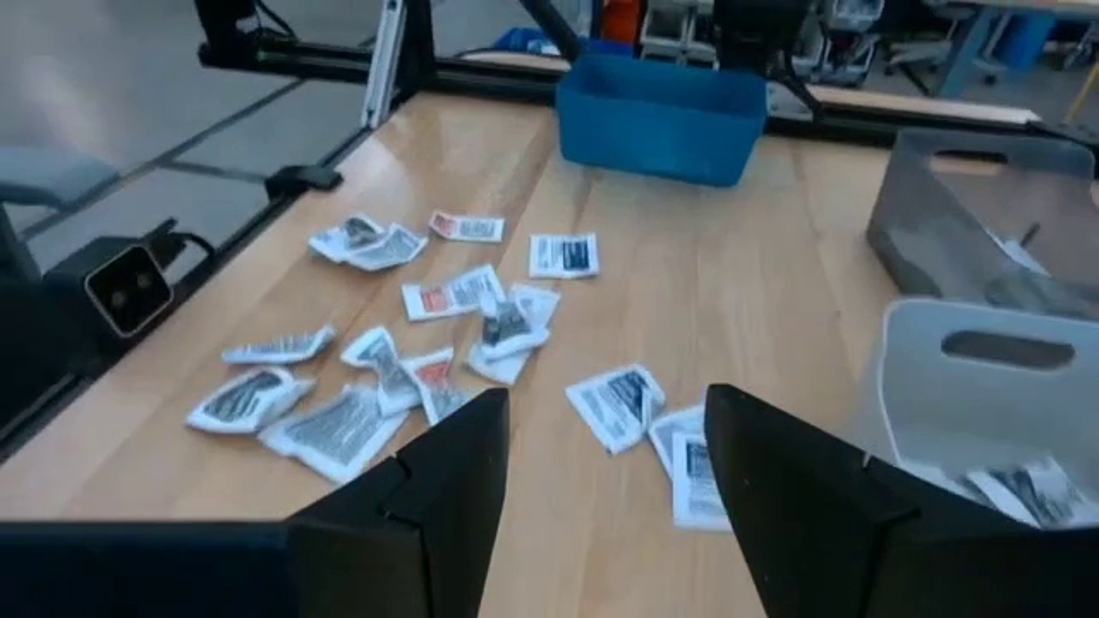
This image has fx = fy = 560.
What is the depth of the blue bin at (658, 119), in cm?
47.6
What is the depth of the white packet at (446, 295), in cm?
36.5
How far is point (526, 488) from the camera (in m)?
0.27
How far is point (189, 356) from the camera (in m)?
0.32
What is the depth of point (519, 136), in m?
0.57
